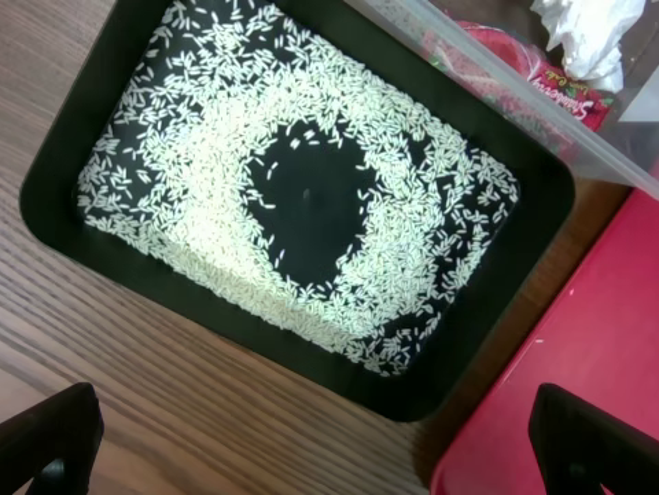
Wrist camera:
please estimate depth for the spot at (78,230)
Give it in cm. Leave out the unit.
26.2

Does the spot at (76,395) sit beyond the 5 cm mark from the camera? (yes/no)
yes

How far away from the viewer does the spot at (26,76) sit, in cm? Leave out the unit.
24.5

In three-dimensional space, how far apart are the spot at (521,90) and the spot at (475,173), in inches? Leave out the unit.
4.2

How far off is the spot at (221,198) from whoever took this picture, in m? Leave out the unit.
0.272

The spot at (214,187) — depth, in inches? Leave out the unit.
10.6

